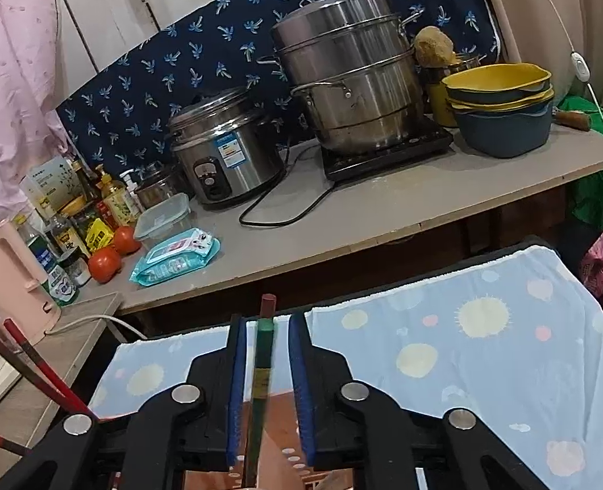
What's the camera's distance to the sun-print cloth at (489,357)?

31.3 centimetres.

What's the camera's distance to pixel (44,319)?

57.6 centimetres.

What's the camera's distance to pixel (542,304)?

33.3 centimetres.

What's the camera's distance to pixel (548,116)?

52.0 centimetres.

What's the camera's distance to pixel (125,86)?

94.7 centimetres.

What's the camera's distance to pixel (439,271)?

45.6 centimetres.

